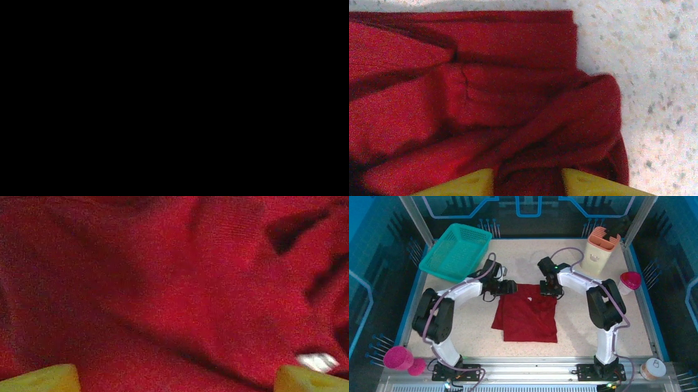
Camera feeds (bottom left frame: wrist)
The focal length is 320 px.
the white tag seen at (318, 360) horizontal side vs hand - Right.
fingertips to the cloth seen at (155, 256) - Left: 0.8 cm; up: 1.9 cm; forward: 4.4 cm.
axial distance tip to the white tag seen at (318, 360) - 5.5 cm.
